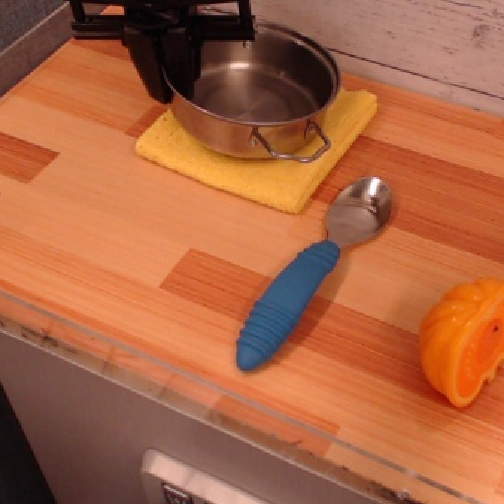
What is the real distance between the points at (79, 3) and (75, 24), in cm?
1.2
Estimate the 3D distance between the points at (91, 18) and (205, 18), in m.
0.064
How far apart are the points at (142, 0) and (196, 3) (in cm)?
2.8
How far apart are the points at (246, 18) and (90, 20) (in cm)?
8.8
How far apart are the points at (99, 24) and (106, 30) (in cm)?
0.5
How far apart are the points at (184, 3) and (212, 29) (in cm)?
2.2
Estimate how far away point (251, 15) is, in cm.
48.7
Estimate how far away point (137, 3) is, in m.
0.471
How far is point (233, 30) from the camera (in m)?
0.485
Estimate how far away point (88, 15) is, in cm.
49.8
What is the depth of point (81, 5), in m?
0.488
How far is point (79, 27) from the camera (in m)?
0.495
